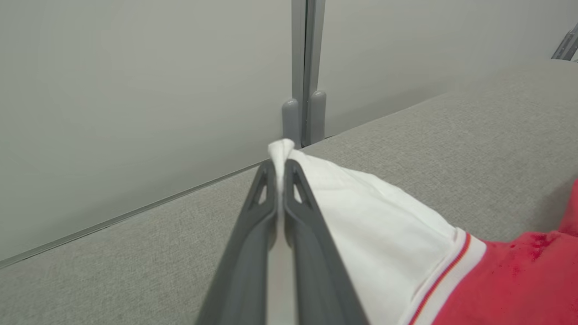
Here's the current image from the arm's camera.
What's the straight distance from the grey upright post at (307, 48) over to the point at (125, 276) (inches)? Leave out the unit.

18.0

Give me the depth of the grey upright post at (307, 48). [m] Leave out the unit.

0.511

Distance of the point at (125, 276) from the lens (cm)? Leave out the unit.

22.5

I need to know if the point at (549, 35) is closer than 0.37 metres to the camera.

no

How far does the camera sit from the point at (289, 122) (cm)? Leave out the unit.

61.2

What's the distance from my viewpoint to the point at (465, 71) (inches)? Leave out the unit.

30.3

